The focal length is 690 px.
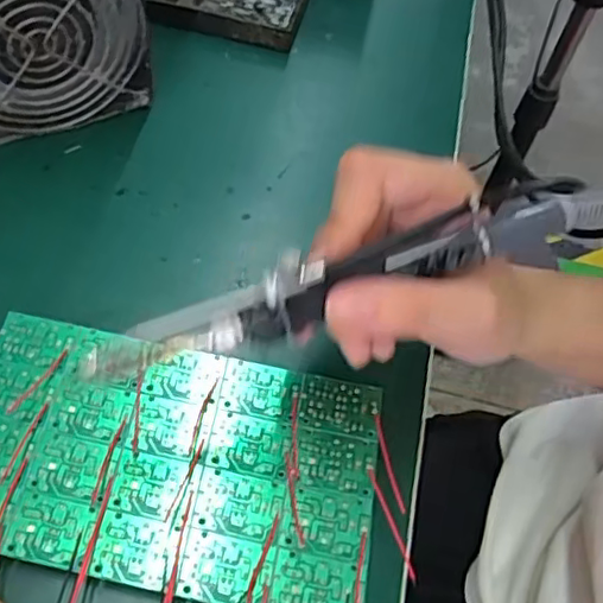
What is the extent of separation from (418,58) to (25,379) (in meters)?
0.340

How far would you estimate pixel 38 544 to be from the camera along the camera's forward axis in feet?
0.852

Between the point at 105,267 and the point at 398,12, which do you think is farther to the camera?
the point at 398,12

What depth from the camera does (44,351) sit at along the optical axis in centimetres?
30.0

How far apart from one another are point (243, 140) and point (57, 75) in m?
0.111

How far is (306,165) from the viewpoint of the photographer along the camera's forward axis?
404 millimetres

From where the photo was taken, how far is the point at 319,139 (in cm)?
42.3

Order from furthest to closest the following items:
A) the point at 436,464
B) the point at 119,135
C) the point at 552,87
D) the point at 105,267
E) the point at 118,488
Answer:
the point at 552,87 > the point at 436,464 > the point at 119,135 > the point at 105,267 > the point at 118,488

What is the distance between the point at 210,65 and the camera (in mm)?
433

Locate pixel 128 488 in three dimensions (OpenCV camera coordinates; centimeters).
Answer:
(-7.1, 7.6, 27.6)

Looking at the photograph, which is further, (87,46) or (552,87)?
(552,87)

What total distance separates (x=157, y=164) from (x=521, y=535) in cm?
29.8

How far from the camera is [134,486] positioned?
0.277 m

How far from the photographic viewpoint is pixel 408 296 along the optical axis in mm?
240

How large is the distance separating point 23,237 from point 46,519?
0.493ft

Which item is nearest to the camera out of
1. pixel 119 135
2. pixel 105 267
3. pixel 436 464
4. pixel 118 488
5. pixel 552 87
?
pixel 118 488

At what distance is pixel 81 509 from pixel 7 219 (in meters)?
0.164

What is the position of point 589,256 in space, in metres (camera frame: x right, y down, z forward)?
(0.546, -0.088, 1.415)

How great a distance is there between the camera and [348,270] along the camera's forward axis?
0.771 ft

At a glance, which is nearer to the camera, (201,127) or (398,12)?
(201,127)

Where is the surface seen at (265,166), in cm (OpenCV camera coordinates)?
(-2.2, -7.7, 39.4)

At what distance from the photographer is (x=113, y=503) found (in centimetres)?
27.2

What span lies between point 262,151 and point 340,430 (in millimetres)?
177
